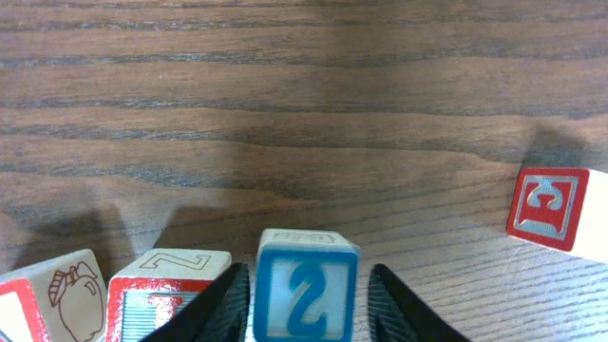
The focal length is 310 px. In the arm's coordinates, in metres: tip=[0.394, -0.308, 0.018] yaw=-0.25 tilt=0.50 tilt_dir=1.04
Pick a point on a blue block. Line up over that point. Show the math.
Blue block: at (307, 259)
Going straight down, the gripper lands at: (303, 280)
Offset right in the image ≈ 0.000 m
Offset up in the image ≈ 0.008 m
Image right, in the arm's axes = (cos(yaw), sin(yaw)) = (cos(-0.25), sin(-0.25)) = (0.969, -0.247)
Image up, in the arm's axes = (-sin(yaw), cos(yaw)) = (0.247, 0.969)
Move = offset right · image right + offset up · image up = 0.000 · (0.969, -0.247) + 0.008 · (0.247, 0.969) = (0.002, 0.008) m
Target = tip + move = (0.394, -0.308) + (0.002, 0.008) = (0.396, -0.300) m
Length of the move = √(0.002² + 0.008²) = 0.008 m
Lined up already (within 0.02 m)? 0.008 < 0.02, so yes
